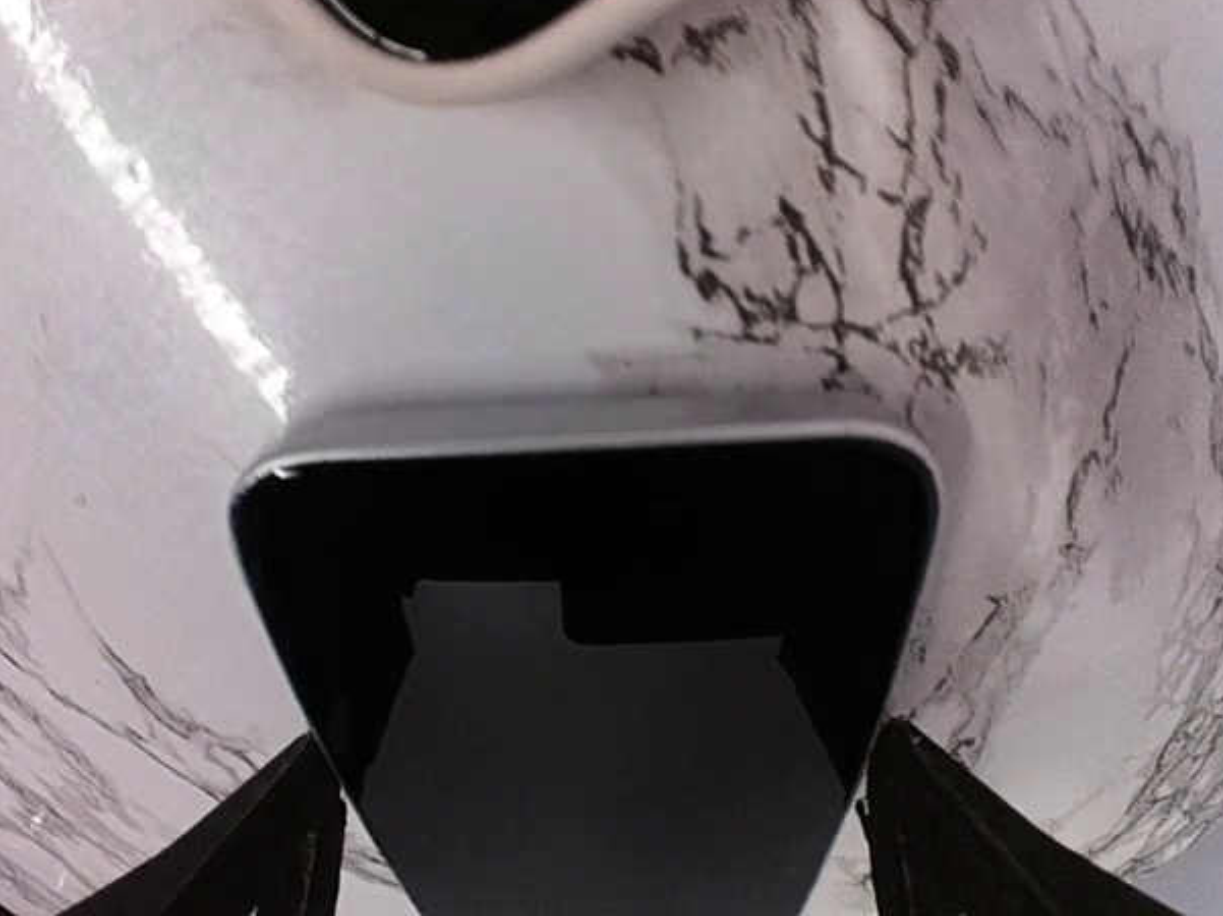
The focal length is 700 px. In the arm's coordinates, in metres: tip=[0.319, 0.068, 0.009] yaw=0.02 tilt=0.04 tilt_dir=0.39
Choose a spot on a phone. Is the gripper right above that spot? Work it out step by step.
Phone: at (587, 636)
Spot straight below the gripper: (607, 777)
Error right in the image ≈ -0.003 m
Error up in the image ≈ 0.037 m
Image right, in the arm's axes = (cos(yaw), sin(yaw)) = (cos(0.02), sin(0.02)) = (1.000, 0.020)
Image up, in the arm's axes = (-sin(yaw), cos(yaw)) = (-0.020, 1.000)
Move = error right × image right + error up × image up = -0.003 × (1.000, 0.020) + 0.037 × (-0.020, 1.000) = (-0.004, 0.037) m
Target = tip + move = (0.319, 0.068) + (-0.004, 0.037) = (0.315, 0.105) m
Distance to move = √((-0.004)² + 0.037²) = 0.037 m
Lined up (within 0.02 m)? 0.037 ≥ 0.02, so no
